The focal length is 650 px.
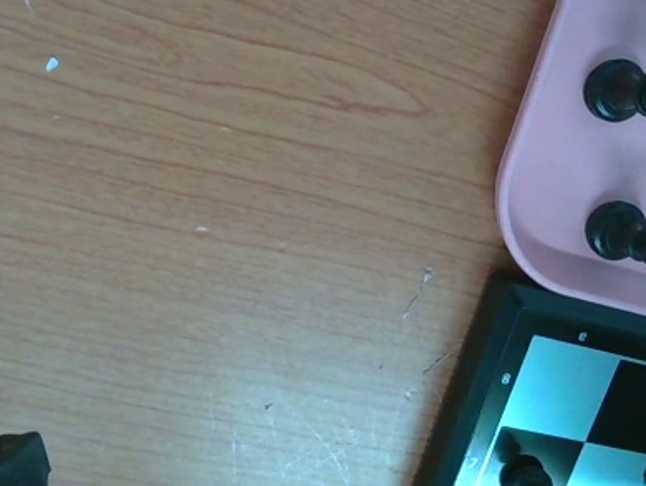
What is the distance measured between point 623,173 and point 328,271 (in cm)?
10.1

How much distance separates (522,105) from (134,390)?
0.15 m

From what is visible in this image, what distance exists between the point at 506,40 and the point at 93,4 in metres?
0.12

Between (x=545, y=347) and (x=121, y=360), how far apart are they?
135 millimetres

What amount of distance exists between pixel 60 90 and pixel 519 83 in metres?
0.14

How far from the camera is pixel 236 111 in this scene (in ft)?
0.63

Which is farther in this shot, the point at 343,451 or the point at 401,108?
the point at 343,451

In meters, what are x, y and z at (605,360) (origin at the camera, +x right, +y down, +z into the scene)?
(0.093, 0.039, 0.209)

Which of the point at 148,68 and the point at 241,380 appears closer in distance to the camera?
the point at 148,68

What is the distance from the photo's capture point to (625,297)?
0.21 meters

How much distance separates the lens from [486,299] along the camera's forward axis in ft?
0.69

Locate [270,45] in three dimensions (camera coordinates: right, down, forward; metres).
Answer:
(-0.015, -0.057, 0.188)

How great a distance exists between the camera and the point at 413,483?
23.2 centimetres

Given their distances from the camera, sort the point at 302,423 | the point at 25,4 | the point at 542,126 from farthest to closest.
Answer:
1. the point at 302,423
2. the point at 542,126
3. the point at 25,4

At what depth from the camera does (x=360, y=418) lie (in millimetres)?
223

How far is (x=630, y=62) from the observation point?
0.630 feet

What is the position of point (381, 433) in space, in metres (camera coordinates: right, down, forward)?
(0.021, 0.066, 0.225)

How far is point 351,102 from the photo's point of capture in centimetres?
19.4

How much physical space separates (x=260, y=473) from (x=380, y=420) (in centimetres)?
4.5

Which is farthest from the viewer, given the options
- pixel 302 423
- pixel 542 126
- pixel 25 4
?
pixel 302 423

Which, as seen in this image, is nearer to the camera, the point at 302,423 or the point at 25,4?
the point at 25,4

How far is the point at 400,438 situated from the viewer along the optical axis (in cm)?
22.7

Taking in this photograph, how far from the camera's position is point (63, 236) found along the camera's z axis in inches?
7.68
